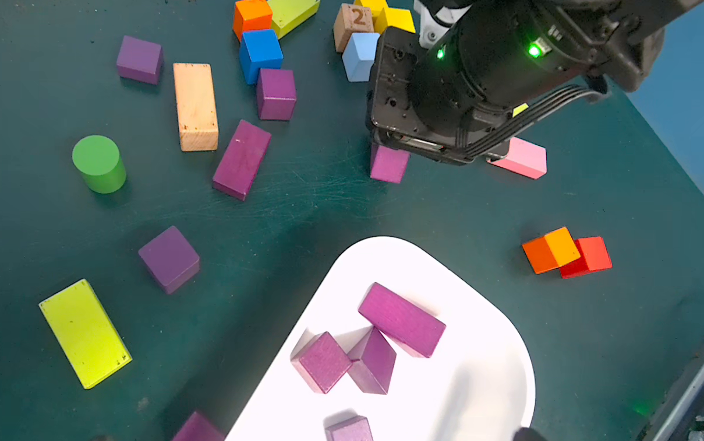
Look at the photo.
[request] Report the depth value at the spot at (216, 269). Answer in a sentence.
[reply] The depth is 11.3 inches.
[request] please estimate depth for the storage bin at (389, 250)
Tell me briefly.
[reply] 11.0 inches or so.
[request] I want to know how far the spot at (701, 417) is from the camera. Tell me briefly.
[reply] Maybe 16.1 inches.
